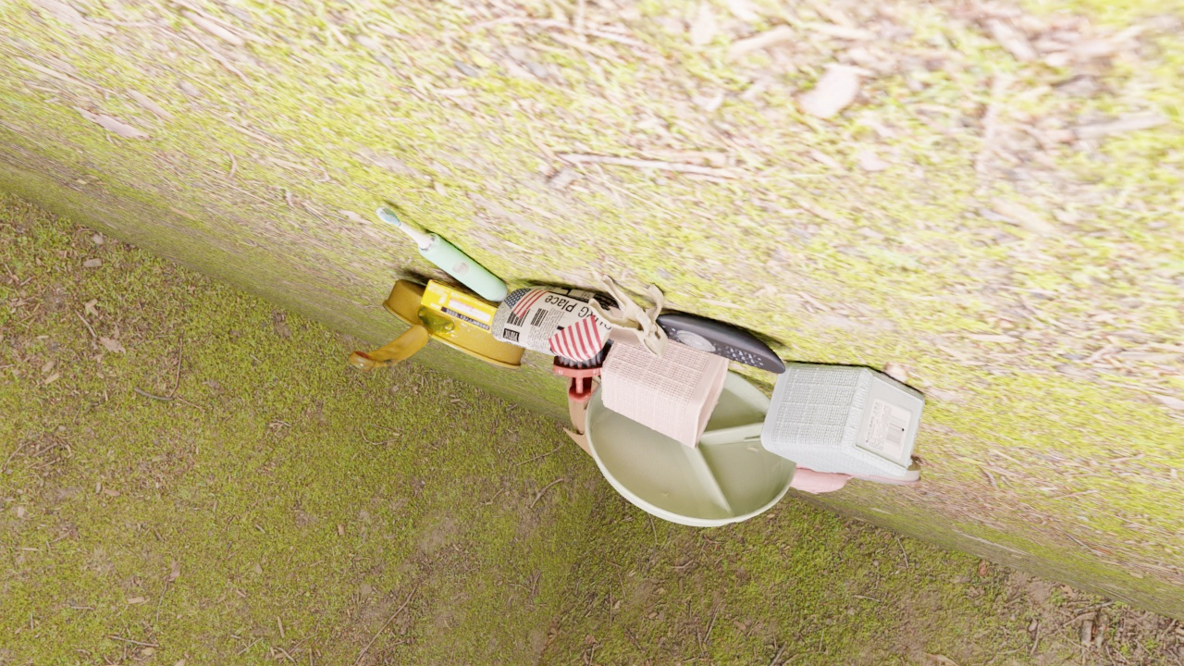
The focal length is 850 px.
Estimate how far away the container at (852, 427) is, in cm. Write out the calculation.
Edge pixels: (763, 423), (919, 422)
Real span ≈ 14.4 cm
Span in pixels = √((919 - 763)² + (423 - 422)²) = 156 px
Depth = focal length · real span / span in pixels = 850 · 14.4 / 156 = 78.5 cm
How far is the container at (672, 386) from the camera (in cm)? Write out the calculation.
Edge pixels: (606, 358), (715, 406)
Real span ≈ 12.3 cm
Span in pixels = √((715 - 606)² + (406 - 358)²) = 119 px
Depth = focal length · real span / span in pixels = 850 · 12.3 / 119 = 87.9 cm
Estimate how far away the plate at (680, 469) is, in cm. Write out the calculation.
Edge pixels: (596, 464), (794, 464)
Real span ≈ 21.3 cm
Span in pixels = 794 - 596 = 198 px
Depth = focal length · real span / span in pixels = 850 · 21.3 / 198 = 91.4 cm
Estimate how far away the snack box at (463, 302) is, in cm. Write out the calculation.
Edge pixels: (424, 291), (493, 318)
Real span ≈ 8.7 cm
Span in pixels = √((493 - 424)² + (318 - 291)²) = 74 px
Depth = focal length · real span / span in pixels = 850 · 8.7 / 74 = 99.9 cm
